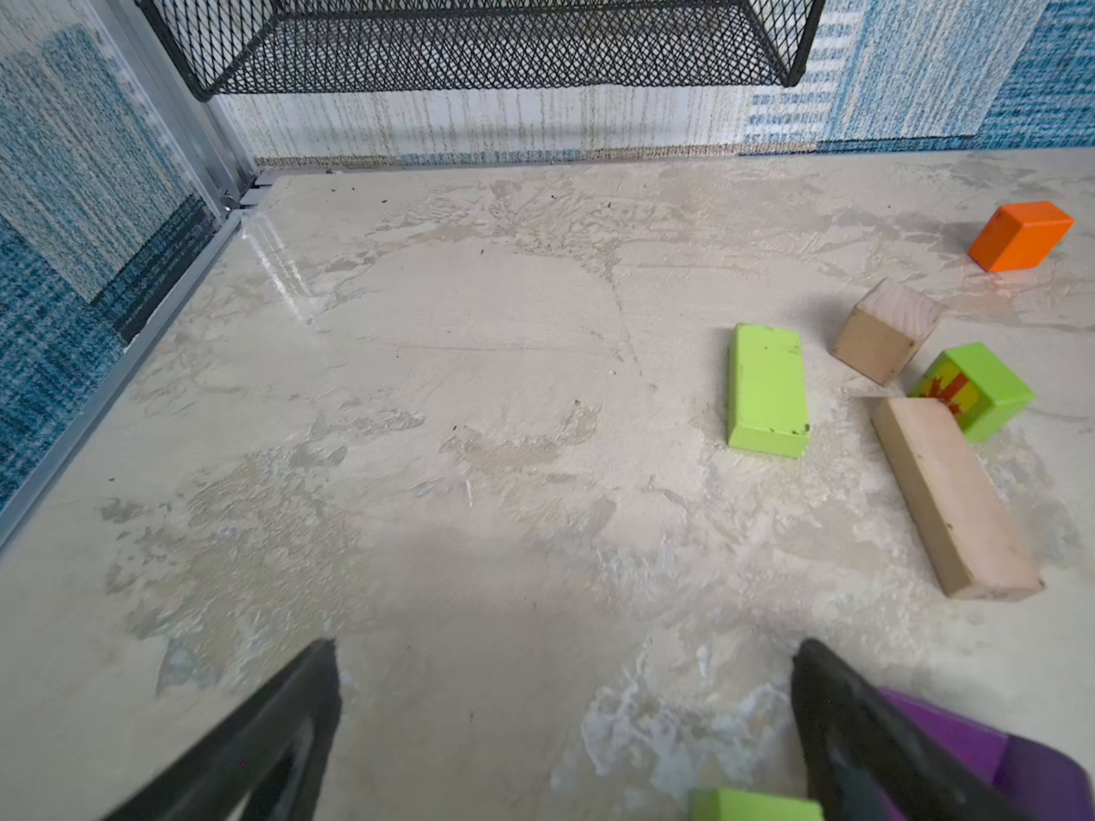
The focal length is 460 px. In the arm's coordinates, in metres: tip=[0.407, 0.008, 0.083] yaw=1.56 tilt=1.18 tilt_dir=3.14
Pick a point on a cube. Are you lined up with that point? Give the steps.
Cube: at (970, 380)
Going straight down, the gripper lands at: (573, 713)
Offset right in the picture ≈ 0.161 m
Offset up in the picture ≈ 0.101 m
Picture right, in the arm's axes = (cos(yaw), sin(yaw)) = (cos(1.56), sin(1.56)) = (0.011, 1.000)
Picture up, in the arm's axes = (-sin(yaw), cos(yaw)) = (-1.000, 0.011)
Move = offset right × picture right + offset up × picture up = 0.161 × (0.011, 1.000) + 0.101 × (-1.000, 0.011) = (-0.099, 0.162) m
Target = tip + move = (0.407, 0.008) + (-0.099, 0.162) = (0.308, 0.170) m
Length of the move = √((-0.099)² + 0.162²) = 0.190 m
Lined up (within 0.02 m)? 0.190 ≥ 0.02, so no
